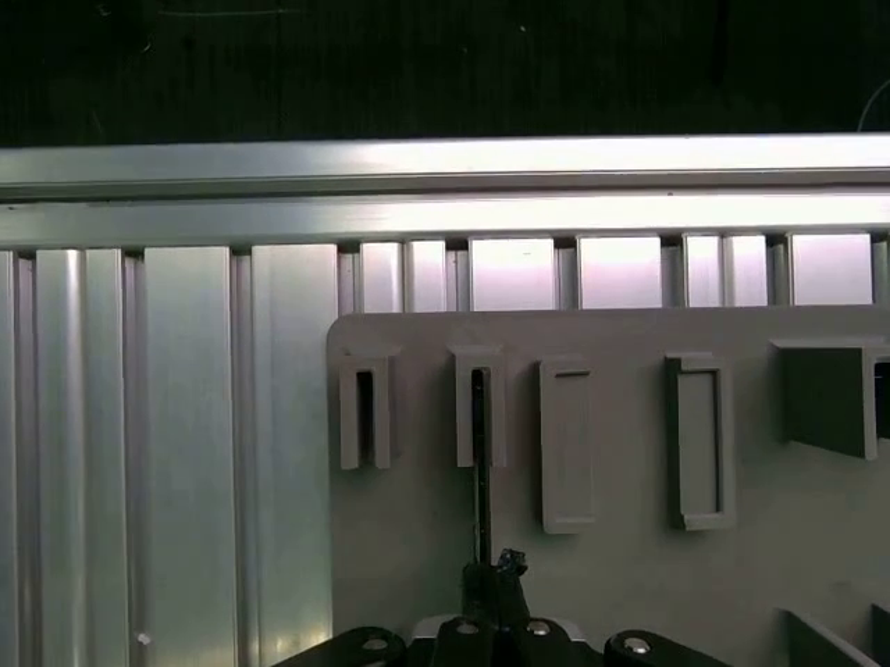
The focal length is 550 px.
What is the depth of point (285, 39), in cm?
99.9
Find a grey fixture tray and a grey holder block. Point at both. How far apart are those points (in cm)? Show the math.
Grey fixture tray: pixel (700, 445), depth ≈ 18.7 cm
Grey holder block: pixel (700, 382), depth ≈ 18.7 cm
Gap across the image ≈ 2.1 cm
Depth gap = 18.7 - 18.7 = 0.0 cm
Total distance = √(gap across the image² + depth gap²) = √(2.1² + 0.0²) = 2.1 cm
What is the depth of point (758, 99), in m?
1.004
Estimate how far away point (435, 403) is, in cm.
19.5
